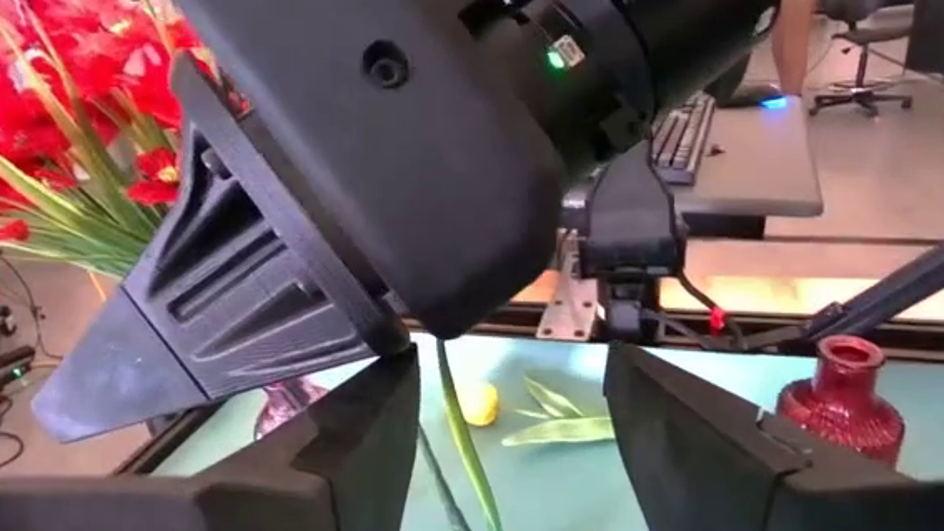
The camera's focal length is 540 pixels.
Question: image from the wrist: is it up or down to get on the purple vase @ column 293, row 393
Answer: Shift down, then it points at the purple vase @ column 293, row 393.

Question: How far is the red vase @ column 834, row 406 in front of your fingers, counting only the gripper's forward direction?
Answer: The red vase @ column 834, row 406: 14.7 cm.

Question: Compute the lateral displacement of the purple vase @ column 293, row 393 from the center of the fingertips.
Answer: It's 11.7 cm to the left.

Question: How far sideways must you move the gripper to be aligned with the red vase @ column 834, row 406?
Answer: It's 18.5 cm to the right.

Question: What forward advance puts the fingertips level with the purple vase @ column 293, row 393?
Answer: 18.7 cm from the fingertips.

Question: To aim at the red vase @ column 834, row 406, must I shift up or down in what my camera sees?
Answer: Down, in the image.

